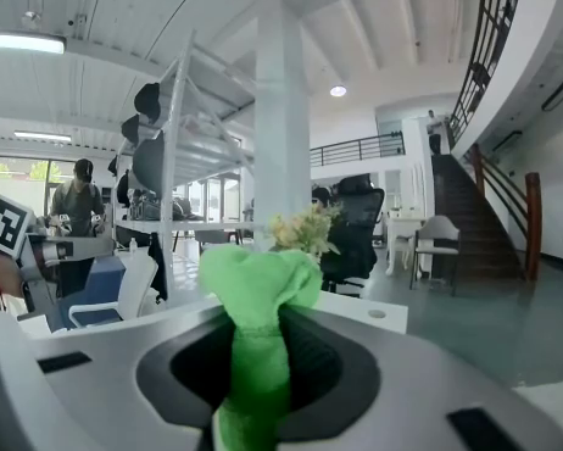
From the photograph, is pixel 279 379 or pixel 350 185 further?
pixel 350 185

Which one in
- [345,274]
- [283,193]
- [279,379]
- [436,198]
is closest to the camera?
[279,379]

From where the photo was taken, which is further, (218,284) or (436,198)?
(436,198)

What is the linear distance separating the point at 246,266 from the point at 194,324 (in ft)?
0.127

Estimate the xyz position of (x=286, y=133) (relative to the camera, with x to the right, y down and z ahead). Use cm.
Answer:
(3.1, -43.4, 80.3)

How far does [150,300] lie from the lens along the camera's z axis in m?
0.601

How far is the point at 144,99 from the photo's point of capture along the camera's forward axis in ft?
2.222

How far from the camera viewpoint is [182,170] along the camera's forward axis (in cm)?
126.2

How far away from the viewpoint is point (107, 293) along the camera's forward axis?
0.978 metres

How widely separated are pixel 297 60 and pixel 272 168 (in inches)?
29.73

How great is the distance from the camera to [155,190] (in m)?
0.591

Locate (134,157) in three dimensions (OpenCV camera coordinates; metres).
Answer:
(-0.540, -0.245, 0.528)

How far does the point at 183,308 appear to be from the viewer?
1.700 feet

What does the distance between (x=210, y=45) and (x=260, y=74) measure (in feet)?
3.683

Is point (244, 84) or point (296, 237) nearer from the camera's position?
point (296, 237)

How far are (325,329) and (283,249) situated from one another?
0.410 m

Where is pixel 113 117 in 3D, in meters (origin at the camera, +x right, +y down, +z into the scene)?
(-2.958, -1.893, 2.167)

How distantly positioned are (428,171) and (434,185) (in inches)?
8.03

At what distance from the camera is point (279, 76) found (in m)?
0.804

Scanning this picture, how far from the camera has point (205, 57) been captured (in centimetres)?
66.1

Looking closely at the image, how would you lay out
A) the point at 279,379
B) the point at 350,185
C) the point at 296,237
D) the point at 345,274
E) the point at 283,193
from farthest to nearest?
the point at 350,185 → the point at 345,274 → the point at 283,193 → the point at 296,237 → the point at 279,379

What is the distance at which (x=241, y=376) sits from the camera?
0.082m

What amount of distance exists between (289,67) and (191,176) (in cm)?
113.7
